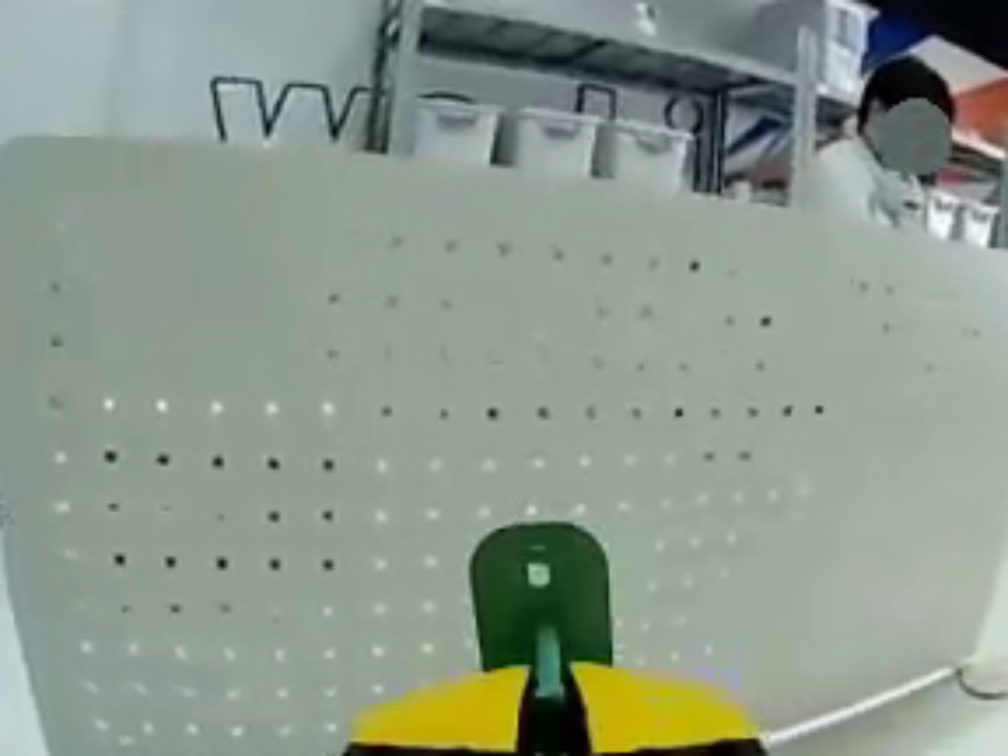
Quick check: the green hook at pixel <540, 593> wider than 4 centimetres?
No.
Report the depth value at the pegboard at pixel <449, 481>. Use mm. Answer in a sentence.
The distance between the lens and the pegboard at pixel <449, 481> is 351 millimetres.
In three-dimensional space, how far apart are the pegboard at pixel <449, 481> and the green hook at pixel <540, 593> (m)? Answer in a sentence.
The distance separating the pegboard at pixel <449, 481> and the green hook at pixel <540, 593> is roughly 0.24 metres.
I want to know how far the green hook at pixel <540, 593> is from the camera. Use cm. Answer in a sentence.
Looking through the camera, the green hook at pixel <540, 593> is about 12 centimetres away.
